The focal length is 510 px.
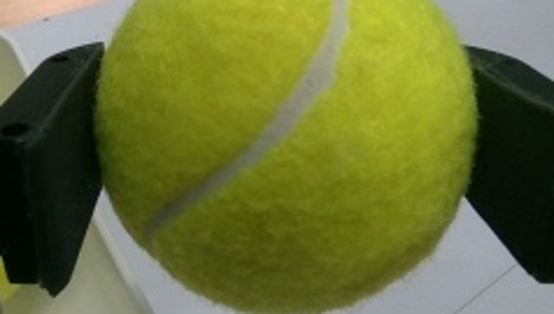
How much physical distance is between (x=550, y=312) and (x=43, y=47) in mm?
339

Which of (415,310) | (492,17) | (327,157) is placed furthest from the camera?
(492,17)

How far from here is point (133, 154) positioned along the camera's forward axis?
0.08 m

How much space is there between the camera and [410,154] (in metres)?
0.08

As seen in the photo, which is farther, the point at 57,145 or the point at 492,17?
the point at 492,17

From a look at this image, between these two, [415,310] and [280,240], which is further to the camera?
[415,310]

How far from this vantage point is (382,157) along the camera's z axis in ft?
0.25

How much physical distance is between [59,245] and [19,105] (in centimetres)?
2.4

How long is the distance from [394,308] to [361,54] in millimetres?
210

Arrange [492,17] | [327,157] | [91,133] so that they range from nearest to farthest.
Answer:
[327,157], [91,133], [492,17]

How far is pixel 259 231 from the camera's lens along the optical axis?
0.08 metres

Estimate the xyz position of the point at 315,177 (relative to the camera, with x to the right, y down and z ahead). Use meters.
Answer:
(0.005, 0.003, 0.074)

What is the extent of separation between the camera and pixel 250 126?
7.4 cm

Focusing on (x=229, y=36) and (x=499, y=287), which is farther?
(x=499, y=287)

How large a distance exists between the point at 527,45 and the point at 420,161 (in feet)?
1.26

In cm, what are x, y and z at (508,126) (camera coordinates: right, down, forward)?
(4.1, -0.5, 9.2)

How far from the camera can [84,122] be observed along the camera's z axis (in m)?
0.09

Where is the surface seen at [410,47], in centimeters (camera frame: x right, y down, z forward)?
(2.1, -1.7, 7.9)

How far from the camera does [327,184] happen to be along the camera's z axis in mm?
75

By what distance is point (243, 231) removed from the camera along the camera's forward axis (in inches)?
3.06

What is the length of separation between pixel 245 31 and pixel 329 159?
23 millimetres

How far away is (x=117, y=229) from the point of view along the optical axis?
26.0cm
